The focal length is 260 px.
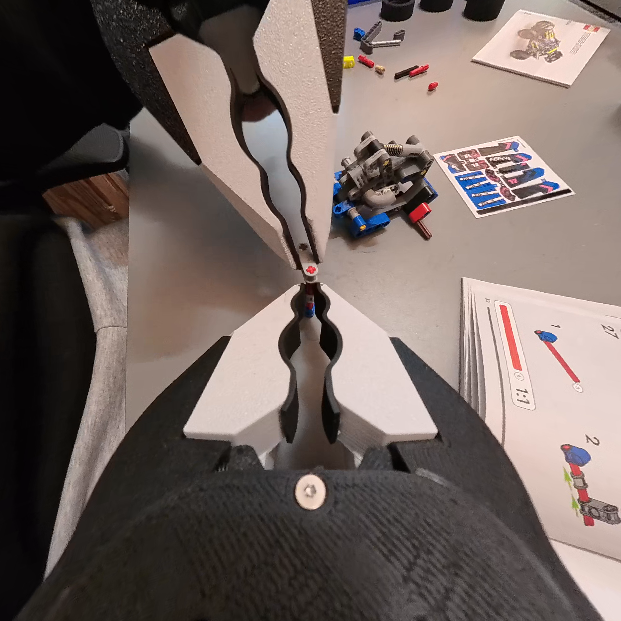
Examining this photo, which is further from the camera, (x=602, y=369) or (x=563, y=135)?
(x=563, y=135)

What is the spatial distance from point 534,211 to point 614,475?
0.180 metres

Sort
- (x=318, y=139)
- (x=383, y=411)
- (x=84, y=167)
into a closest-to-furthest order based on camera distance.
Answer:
(x=383, y=411) → (x=318, y=139) → (x=84, y=167)

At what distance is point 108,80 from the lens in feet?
0.611

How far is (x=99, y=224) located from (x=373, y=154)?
1.031 meters

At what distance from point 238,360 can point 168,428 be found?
2.6cm

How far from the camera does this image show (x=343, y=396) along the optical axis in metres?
0.073

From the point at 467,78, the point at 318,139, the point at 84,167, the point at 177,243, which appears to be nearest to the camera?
the point at 318,139

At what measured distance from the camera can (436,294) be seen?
0.179 metres

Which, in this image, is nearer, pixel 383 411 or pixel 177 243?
pixel 383 411

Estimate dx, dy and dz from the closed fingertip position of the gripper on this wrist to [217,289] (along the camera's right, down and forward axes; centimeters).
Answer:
(-6.7, -0.1, 3.6)

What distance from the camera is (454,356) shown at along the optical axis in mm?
160

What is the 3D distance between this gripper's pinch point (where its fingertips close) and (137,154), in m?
0.245

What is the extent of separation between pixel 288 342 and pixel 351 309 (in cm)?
3.0

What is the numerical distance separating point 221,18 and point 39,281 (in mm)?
235

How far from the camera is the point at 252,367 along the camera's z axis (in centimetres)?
8.2

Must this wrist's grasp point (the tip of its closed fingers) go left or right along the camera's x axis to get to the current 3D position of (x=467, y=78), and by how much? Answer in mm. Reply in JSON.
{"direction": "right", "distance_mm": 173}

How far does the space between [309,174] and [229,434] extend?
0.353 ft

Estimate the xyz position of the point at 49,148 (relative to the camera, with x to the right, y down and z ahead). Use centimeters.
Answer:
(-22.4, -13.9, 22.3)

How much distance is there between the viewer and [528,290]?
17.6cm

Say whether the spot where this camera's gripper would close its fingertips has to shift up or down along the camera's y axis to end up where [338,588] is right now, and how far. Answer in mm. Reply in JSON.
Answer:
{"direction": "down", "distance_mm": 56}

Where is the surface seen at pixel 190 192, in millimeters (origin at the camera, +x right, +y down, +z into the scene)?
(-107, -105, 232)

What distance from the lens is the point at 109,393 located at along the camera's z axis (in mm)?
205

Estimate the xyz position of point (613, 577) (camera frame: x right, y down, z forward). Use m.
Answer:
(0.129, 0.113, 0.111)

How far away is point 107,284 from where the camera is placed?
25.3cm

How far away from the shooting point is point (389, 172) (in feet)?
0.561
